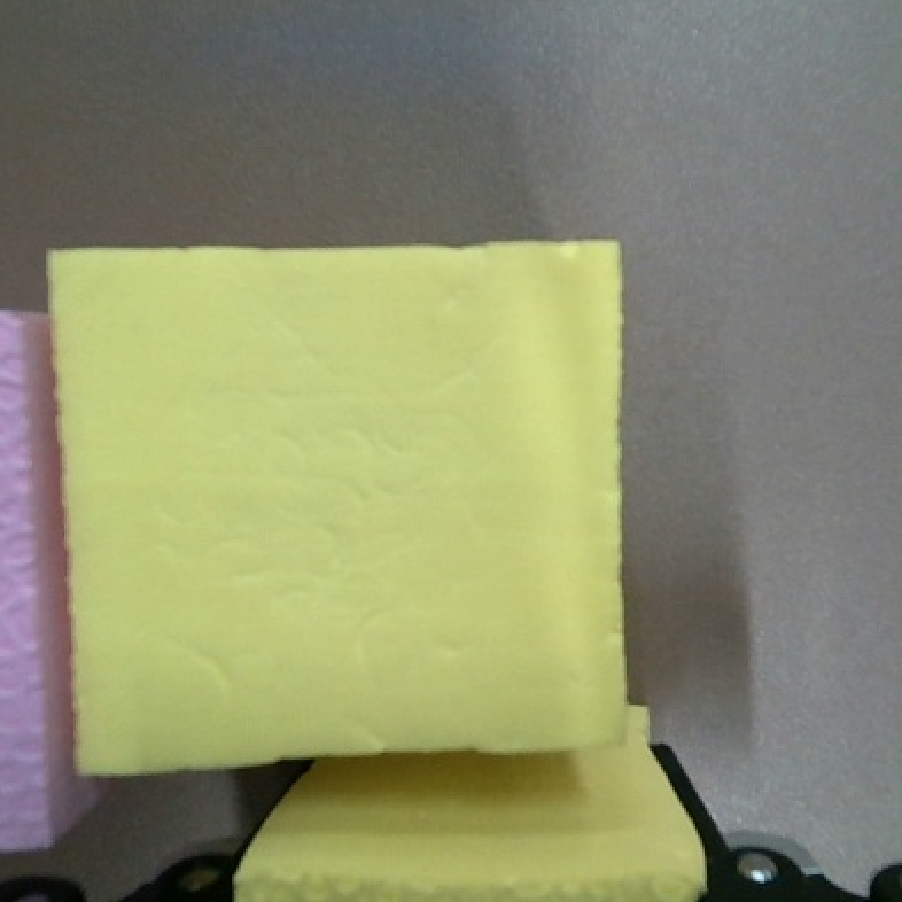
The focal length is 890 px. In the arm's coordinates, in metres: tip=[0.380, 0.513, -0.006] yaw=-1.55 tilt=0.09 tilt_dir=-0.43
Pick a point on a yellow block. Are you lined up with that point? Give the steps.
Yellow block: at (423, 877)
Going straight down, the gripper lands at: (495, 779)
Offset right in the picture: about -0.007 m
Offset up in the picture: about 0.015 m (measured in the arm's xy plane; from this camera angle, the point appears below the landing spot)
Picture right, in the arm's axes = (cos(yaw), sin(yaw)) = (cos(-1.55), sin(-1.55)) = (0.021, -1.000)
Picture up, in the arm's axes = (-sin(yaw), cos(yaw)) = (1.000, 0.021)
Move = offset right * picture right + offset up * picture up = -0.007 * (0.021, -1.000) + 0.015 * (1.000, 0.021) = (0.015, 0.007) m
Target = tip + move = (0.380, 0.513) + (0.015, 0.007) = (0.395, 0.520) m
Length of the move = sqrt(0.015^2 + 0.007^2) = 0.017 m
Lined up (within 0.02 m)? 0.017 < 0.02, so yes
